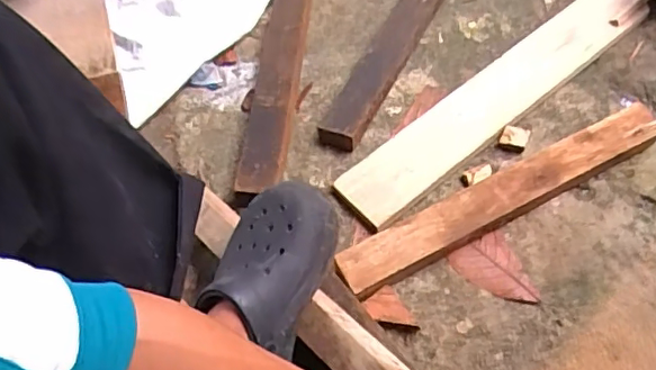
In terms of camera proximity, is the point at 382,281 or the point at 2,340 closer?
the point at 2,340

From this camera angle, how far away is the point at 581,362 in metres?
0.756

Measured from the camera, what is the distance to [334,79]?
104.8cm

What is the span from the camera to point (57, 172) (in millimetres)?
396

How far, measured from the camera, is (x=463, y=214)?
0.828 metres

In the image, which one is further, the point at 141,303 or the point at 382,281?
the point at 382,281

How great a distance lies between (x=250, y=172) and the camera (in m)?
0.912

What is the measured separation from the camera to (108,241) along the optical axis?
45.2 centimetres

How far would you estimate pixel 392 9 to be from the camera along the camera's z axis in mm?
1123

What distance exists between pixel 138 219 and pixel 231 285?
0.169 meters

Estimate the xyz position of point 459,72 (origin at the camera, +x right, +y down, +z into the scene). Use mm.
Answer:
(216, -184, 1034)

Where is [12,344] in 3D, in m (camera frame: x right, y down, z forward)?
(-0.145, 0.074, 0.302)

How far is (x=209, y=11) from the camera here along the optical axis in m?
1.179

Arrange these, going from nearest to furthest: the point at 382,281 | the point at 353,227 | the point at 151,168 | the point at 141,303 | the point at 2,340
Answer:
the point at 2,340 < the point at 141,303 < the point at 151,168 < the point at 382,281 < the point at 353,227

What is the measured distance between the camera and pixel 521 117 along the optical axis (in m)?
0.963

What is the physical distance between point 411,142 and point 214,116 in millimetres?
318

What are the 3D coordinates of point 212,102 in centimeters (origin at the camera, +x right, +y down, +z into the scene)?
(-18.7, -13.3, 105.5)

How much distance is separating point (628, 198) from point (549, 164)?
0.132 meters

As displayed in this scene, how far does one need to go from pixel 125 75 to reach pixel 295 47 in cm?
28.8

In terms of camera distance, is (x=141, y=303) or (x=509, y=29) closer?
(x=141, y=303)

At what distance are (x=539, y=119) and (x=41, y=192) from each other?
0.776 metres

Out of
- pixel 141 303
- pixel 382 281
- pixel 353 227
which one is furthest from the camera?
pixel 353 227

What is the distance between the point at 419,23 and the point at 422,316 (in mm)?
526
